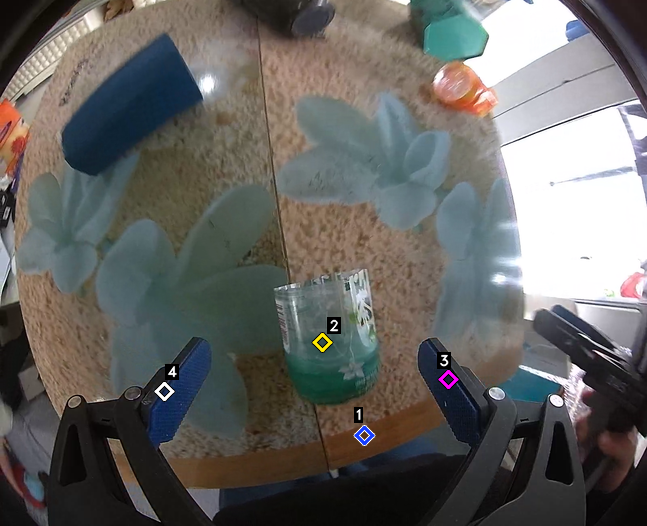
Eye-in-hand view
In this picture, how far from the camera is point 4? 2.6 in
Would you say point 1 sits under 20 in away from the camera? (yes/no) Yes
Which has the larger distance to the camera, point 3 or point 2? Point 2
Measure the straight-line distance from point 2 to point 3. 2.8 in
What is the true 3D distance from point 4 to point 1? 8.4 in
